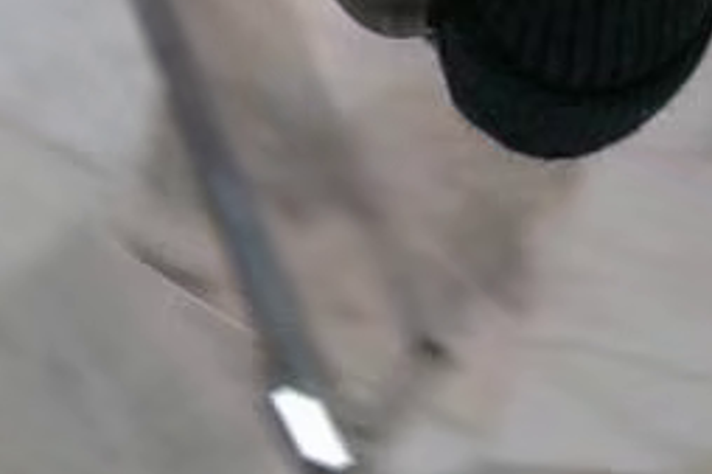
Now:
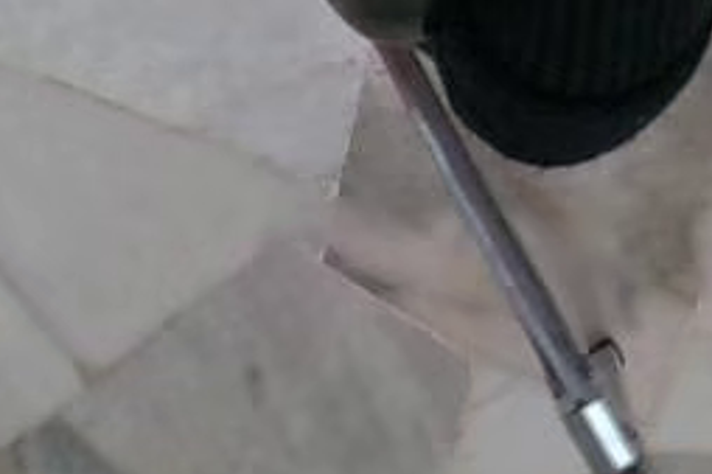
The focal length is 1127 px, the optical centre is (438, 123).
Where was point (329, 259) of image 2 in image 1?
[135, 251]
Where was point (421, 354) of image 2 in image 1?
[239, 354]
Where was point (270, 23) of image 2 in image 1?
[63, 4]
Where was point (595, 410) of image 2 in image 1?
[299, 403]
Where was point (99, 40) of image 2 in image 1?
out of view
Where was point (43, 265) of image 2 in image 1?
out of view
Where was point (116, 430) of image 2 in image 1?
out of view
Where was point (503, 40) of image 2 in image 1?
on the gripper
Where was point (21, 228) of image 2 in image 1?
out of view
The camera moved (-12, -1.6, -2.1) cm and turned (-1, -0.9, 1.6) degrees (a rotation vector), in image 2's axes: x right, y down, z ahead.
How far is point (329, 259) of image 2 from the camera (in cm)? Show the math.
In image 1: (135, 251)
Lens distortion: small
Corrected for the turn = (135, 251) rotated by (1, 0.9, -1.6) degrees = (158, 239)
Shift in x = 158 - 329 = -171 px
Pixels from centre = 158 - 438 = -280 px
Depth = (focal length × move right - pixels from centre × move ahead) / shift = (1127 × (-12) - (-280) × (-2.1)) / (-171) = (-13524 - 588) / (-171) = -14112 / (-171) = 82.5 cm
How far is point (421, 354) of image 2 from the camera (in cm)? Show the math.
In image 1: (239, 354)
Lens distortion: small
Corrected for the turn = (239, 354) rotated by (1, 0.9, -1.6) degrees = (264, 338)
Shift in x = 264 - 421 = -157 px
Pixels from centre = 264 - 438 = -174 px
Depth = (focal length × move right - pixels from centre × move ahead) / shift = (1127 × (-12) - (-174) × (-2.1)) / (-157) = (-13524 - 365.4) / (-157) = -13889.4 / (-157) = 88.5 cm
